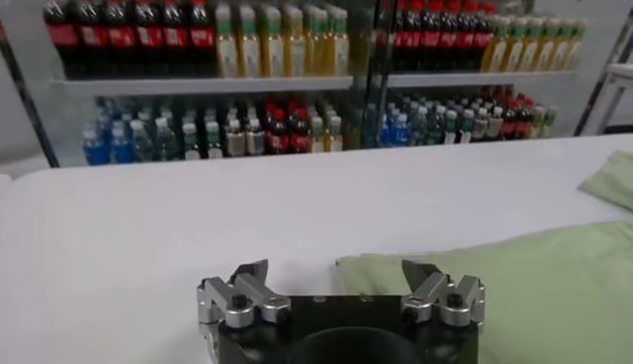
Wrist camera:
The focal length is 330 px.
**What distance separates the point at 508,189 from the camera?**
The depth is 385 mm.

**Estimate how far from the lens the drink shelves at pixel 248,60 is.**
1022 mm.

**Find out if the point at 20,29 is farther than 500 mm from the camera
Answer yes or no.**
Yes

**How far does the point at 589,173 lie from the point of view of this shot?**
I'd say 430 mm.

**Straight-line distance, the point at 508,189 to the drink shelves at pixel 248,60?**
Looks like 872 mm.

